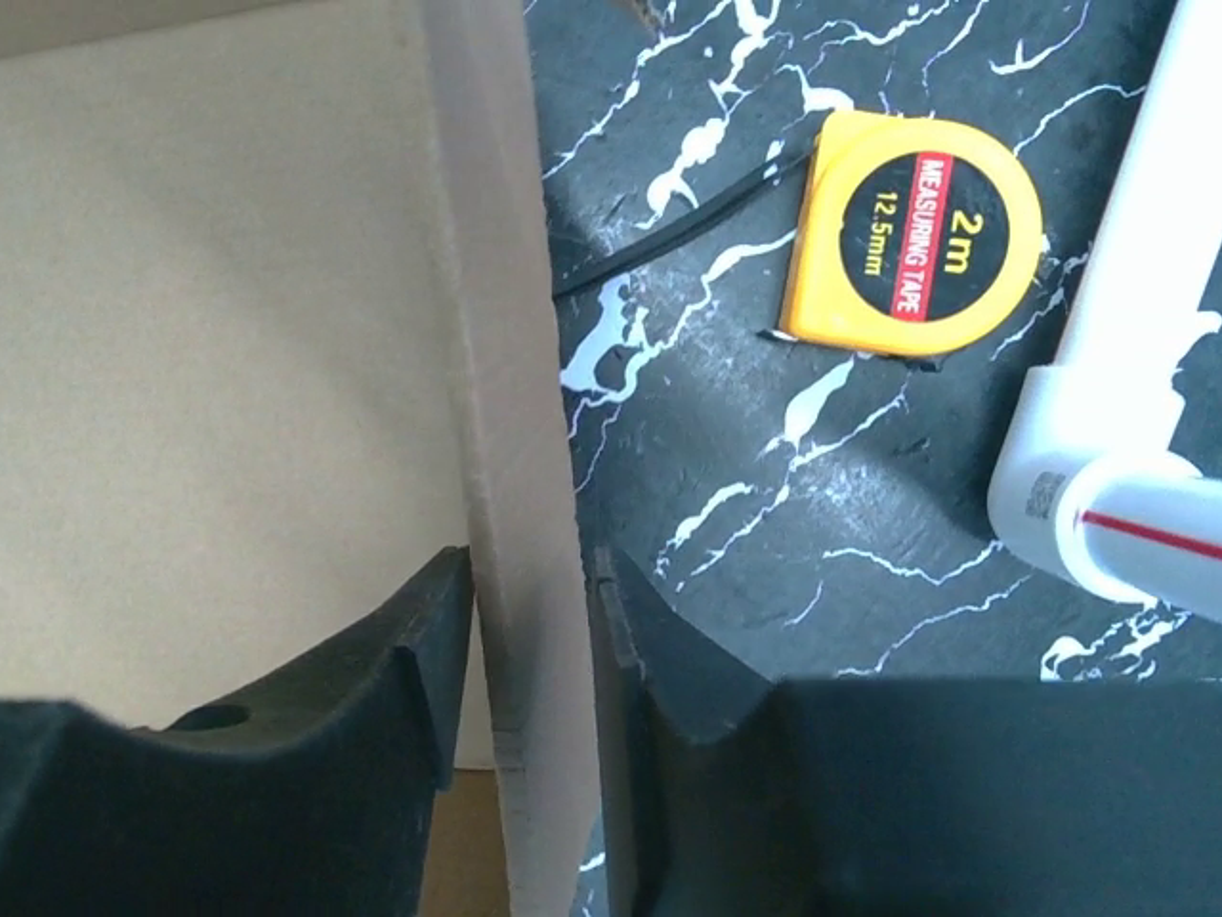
The span of the yellow tape measure from edge to edge is 5.7 centimeters.
Measured from the camera, the yellow tape measure is 19.8 centimeters away.
